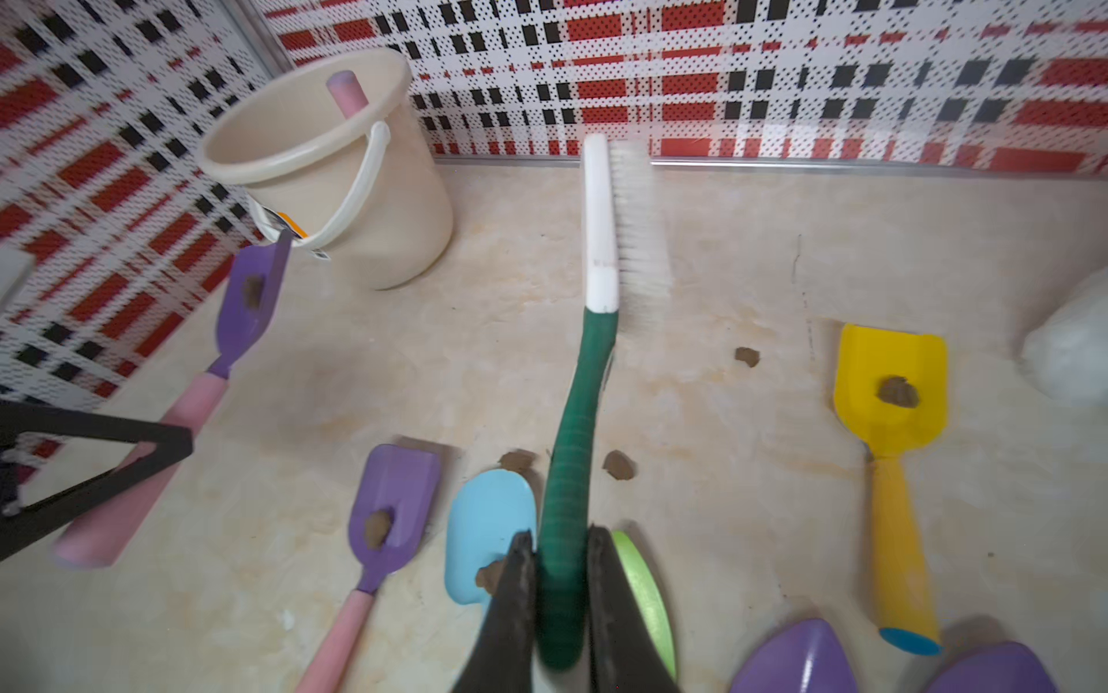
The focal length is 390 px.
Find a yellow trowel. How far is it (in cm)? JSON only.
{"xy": [890, 379], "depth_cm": 29.5}
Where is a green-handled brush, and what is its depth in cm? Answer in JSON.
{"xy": [629, 280], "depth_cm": 12.5}
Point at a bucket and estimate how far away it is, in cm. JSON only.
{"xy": [344, 177], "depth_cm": 35.3}
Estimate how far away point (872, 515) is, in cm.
25.0
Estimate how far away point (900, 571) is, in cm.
21.9
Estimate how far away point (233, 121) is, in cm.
40.4
